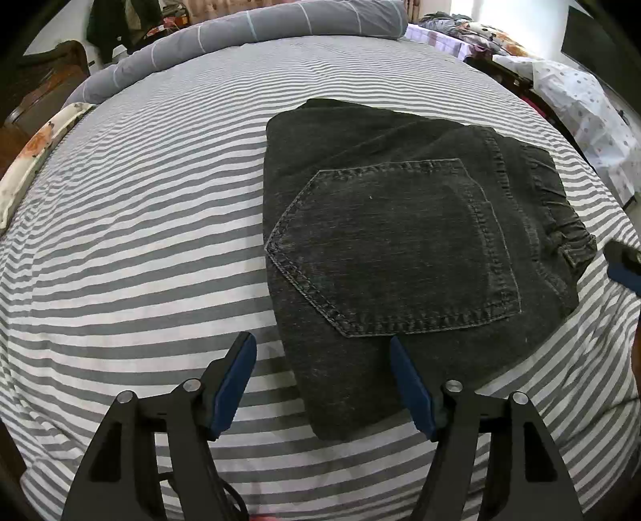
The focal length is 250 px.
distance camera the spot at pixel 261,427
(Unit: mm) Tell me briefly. The range from the camera to the spot at pixel 261,427 is 105 millimetres.
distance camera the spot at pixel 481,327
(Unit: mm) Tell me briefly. The range from the camera to the spot at pixel 481,327 is 113 millimetres.
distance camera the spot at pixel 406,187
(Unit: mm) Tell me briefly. The range from the camera to the spot at pixel 406,187 is 147 millimetres.
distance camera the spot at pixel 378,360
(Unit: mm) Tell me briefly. The range from the camera to the spot at pixel 378,360 is 111 millimetres.
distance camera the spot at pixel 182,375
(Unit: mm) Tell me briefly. The range from the camera to the spot at pixel 182,375 is 109 millimetres.
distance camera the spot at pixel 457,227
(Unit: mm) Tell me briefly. The range from the camera to the spot at pixel 457,227 is 133 millimetres.
